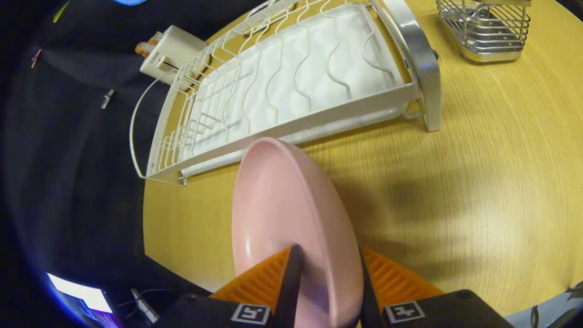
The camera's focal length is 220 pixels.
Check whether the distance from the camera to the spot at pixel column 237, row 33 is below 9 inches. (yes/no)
no

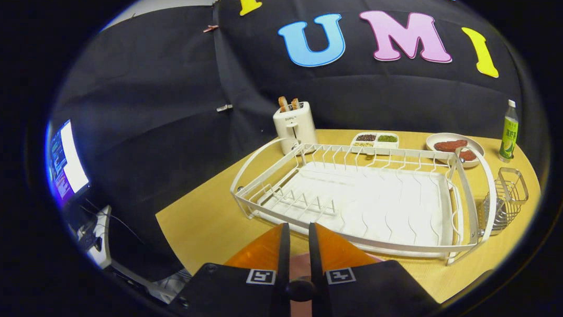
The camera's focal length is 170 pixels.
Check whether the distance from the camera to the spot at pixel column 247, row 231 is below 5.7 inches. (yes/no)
no

